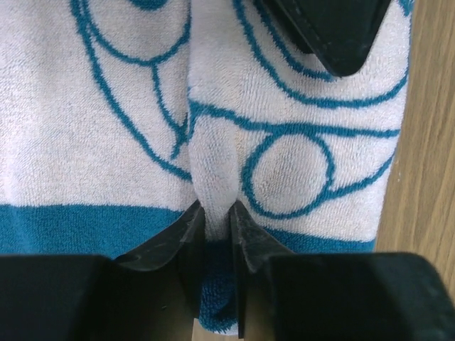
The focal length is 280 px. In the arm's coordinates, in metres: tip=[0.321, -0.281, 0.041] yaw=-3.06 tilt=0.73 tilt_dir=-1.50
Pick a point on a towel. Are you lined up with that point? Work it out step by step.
Towel: pixel (144, 106)
Where the gripper would land, going straight down: (218, 204)
Error right in the image ≈ -0.038 m
Error up in the image ≈ 0.052 m
Image right, in the arm's axes = (cos(yaw), sin(yaw)) = (cos(-3.06), sin(-3.06)) = (-0.997, -0.082)
Image up, in the arm's axes = (-sin(yaw), cos(yaw)) = (0.082, -0.997)
Move = error right · image right + error up · image up = -0.038 · (-0.997, -0.082) + 0.052 · (0.082, -0.997) = (0.042, -0.049) m
Goal = tip + move = (0.321, -0.281) + (0.042, -0.049) = (0.363, -0.330) m
Distance to move = √(0.042² + (-0.049)²) = 0.065 m
Lined up (within 0.02 m)? 0.065 ≥ 0.02, so no
